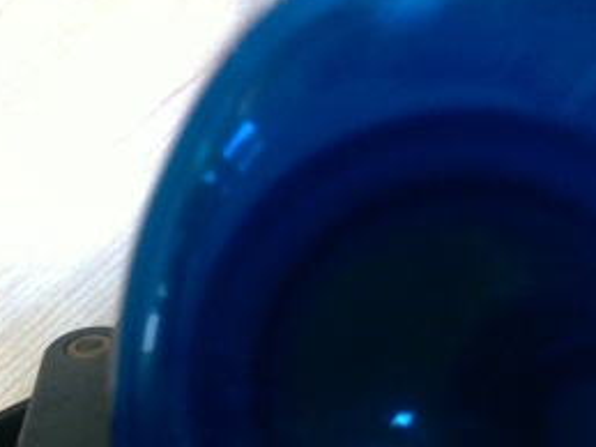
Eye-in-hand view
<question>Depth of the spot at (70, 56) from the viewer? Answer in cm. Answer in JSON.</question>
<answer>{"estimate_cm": 19.2}</answer>
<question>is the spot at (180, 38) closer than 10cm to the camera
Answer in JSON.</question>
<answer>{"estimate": false}</answer>
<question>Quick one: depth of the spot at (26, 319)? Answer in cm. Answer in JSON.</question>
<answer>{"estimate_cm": 19.0}</answer>
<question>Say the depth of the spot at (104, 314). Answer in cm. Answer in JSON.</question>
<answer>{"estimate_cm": 18.9}</answer>
